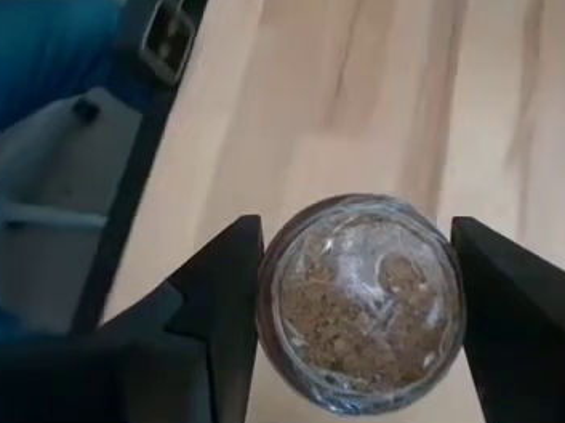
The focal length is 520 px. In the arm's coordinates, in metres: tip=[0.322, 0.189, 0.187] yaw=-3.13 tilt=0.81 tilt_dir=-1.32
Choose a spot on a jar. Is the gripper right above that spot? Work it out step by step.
Jar: pixel (360, 300)
Going straight down, the gripper lands at: (360, 235)
Gap right in the image ~ 0.003 m
Gap up in the image ~ -0.016 m
Image right, in the arm's axes = (cos(yaw), sin(yaw)) = (cos(-3.13), sin(-3.13)) = (-1.000, -0.012)
Image up, in the arm's axes = (-sin(yaw), cos(yaw)) = (0.012, -1.000)
Move = gap right * image right + gap up * image up = 0.003 * (-1.000, -0.012) + (-0.016) * (0.012, -1.000) = (-0.003, 0.016) m
Goal = tip + move = (0.322, 0.189) + (-0.003, 0.016) = (0.319, 0.205) m
Length of the move = sqrt((-0.003)**2 + 0.016**2) = 0.016 m
Lined up (within 0.02 m)? 0.016 < 0.02, so yes
